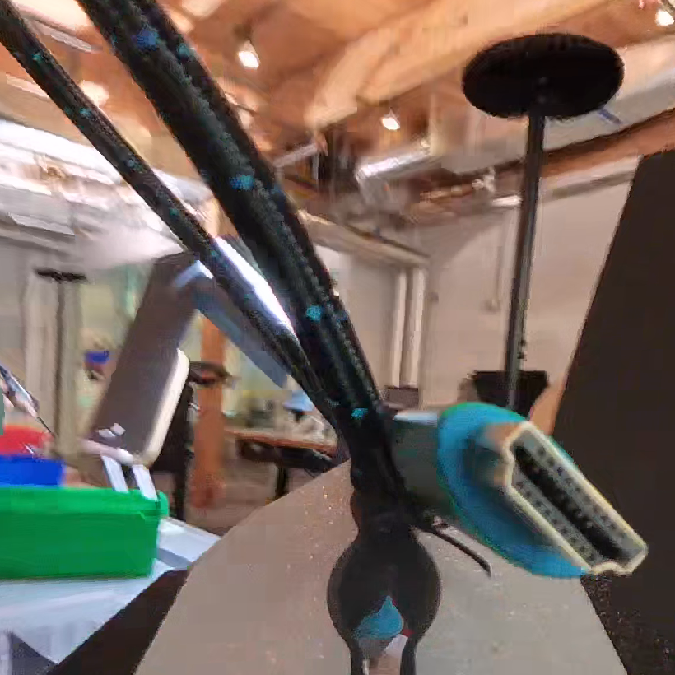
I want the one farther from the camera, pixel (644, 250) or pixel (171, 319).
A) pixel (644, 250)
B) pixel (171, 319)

B

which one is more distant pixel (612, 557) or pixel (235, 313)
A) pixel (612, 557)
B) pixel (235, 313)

B

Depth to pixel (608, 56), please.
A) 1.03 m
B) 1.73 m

B

